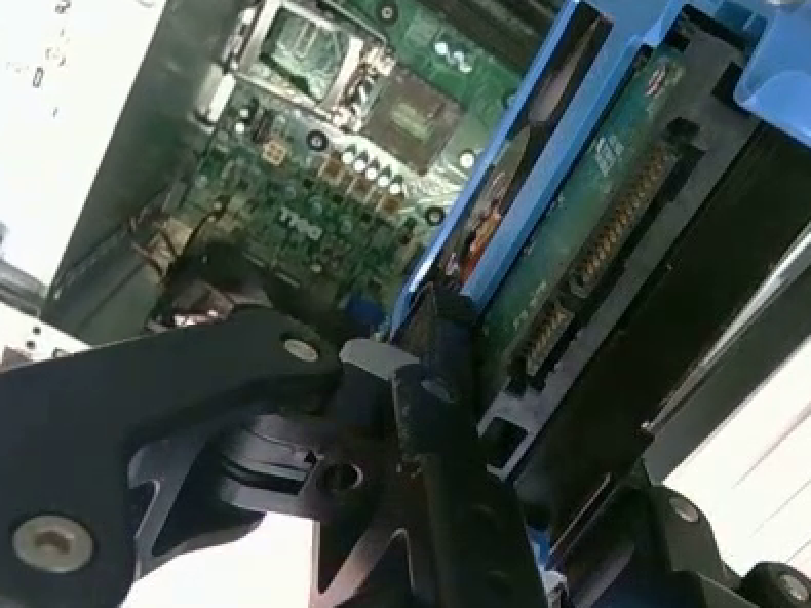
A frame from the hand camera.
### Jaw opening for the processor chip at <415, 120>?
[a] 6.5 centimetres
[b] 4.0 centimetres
b

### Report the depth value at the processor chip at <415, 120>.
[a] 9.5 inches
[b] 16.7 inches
b

